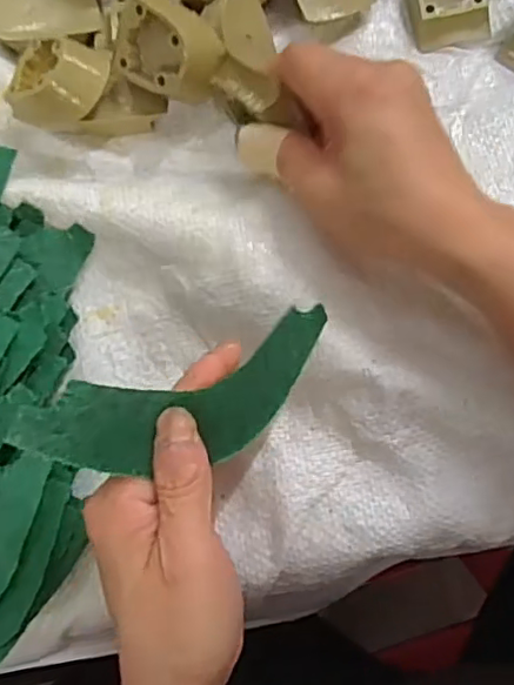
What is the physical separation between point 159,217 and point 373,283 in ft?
0.353

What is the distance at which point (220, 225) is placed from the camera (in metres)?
0.307

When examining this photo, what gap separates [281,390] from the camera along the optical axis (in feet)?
0.927

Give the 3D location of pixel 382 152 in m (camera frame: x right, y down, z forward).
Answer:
(0.050, -0.075, 0.253)

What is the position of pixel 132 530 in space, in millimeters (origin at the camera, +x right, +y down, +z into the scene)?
(-43, 65, 240)

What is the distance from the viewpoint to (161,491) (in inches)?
9.48

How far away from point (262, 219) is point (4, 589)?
0.638ft

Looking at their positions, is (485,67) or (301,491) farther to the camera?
(485,67)

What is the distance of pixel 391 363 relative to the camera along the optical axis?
297 mm

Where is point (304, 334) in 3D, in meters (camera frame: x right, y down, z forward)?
(0.021, -0.004, 0.287)

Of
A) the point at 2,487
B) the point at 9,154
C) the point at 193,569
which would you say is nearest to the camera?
the point at 193,569

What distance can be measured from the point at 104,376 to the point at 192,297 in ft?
0.194

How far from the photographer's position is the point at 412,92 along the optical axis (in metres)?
0.262

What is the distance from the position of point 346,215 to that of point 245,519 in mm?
147

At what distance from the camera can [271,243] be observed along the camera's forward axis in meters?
0.305

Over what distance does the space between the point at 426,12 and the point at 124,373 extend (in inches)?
9.66

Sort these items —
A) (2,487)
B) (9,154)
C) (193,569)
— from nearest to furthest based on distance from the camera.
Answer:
(193,569) < (2,487) < (9,154)

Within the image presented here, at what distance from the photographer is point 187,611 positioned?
9.08 inches

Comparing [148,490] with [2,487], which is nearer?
[148,490]

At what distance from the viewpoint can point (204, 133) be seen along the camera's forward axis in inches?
13.18

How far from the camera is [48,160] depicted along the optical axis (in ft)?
1.135

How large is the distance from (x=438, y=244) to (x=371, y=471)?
11.3 cm
